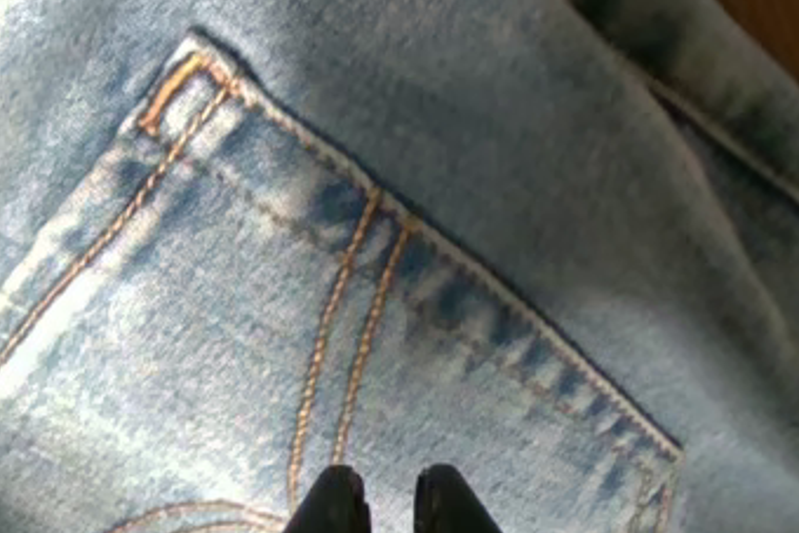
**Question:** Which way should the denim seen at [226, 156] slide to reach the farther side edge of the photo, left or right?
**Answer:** Right

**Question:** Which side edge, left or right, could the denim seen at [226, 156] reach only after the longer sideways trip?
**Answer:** Right

